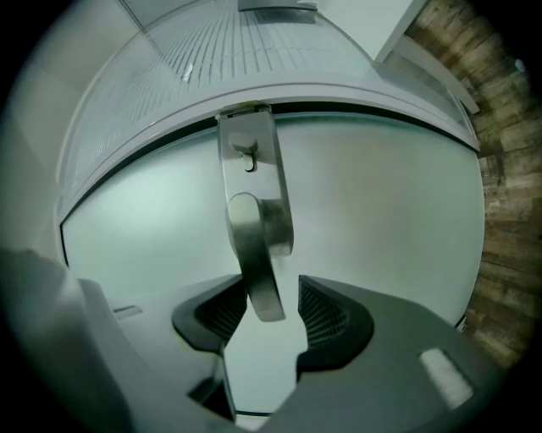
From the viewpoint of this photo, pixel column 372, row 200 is 13.8 centimetres away.
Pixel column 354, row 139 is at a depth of 13.9 centimetres.
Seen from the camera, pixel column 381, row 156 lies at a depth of 13.7 centimetres.
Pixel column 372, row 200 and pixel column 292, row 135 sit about 12.9 centimetres from each other.
